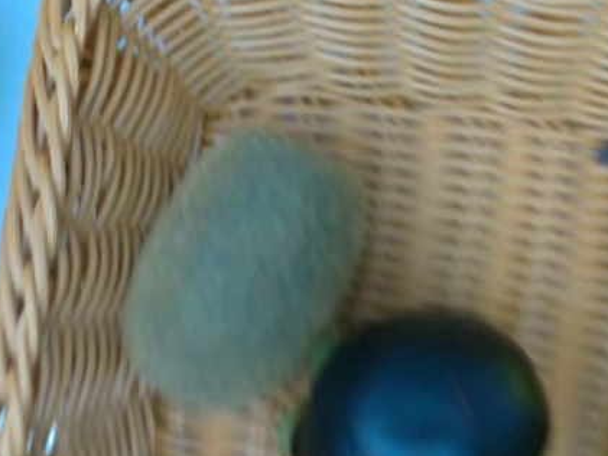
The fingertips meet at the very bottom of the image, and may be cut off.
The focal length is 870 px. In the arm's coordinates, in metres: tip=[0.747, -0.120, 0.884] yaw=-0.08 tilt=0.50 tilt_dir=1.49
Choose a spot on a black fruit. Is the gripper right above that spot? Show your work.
Black fruit: at (423, 427)
Where the gripper would land: (319, 390)
Gap right in the image ≈ 0.023 m
Gap up in the image ≈ -0.008 m
Image right, in the arm's axes = (cos(yaw), sin(yaw)) = (cos(-0.08), sin(-0.08)) = (0.997, -0.080)
Image up, in the arm's axes = (-sin(yaw), cos(yaw)) = (0.080, 0.997)
Move = gap right · image right + gap up · image up = 0.023 · (0.997, -0.080) + (-0.008) · (0.080, 0.997) = (0.022, -0.010) m
Target = tip + move = (0.747, -0.120) + (0.022, -0.010) = (0.769, -0.130) m
Length of the move = √(0.022² + (-0.010)²) = 0.024 m
Lined up (within 0.02 m)? 0.024 ≥ 0.02, so no
